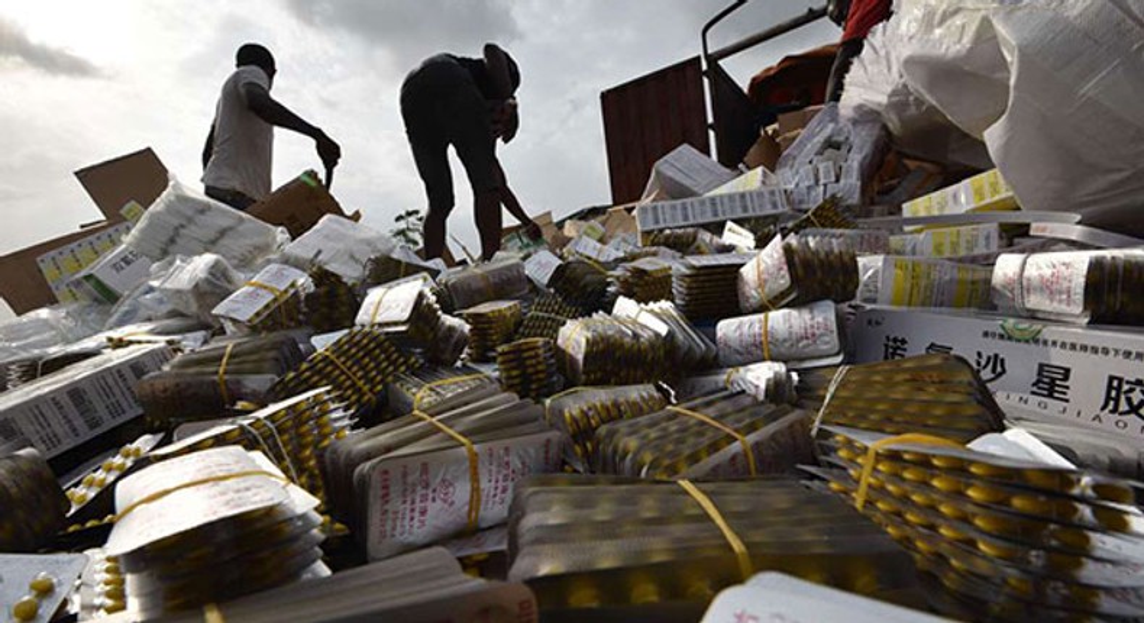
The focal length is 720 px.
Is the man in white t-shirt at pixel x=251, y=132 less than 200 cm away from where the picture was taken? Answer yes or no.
no
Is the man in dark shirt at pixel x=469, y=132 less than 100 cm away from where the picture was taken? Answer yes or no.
no
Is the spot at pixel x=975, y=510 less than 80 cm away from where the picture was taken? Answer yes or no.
no
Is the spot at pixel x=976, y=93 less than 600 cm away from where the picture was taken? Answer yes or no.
yes
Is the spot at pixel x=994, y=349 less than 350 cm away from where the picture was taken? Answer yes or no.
yes
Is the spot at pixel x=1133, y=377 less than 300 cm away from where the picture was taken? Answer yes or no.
yes
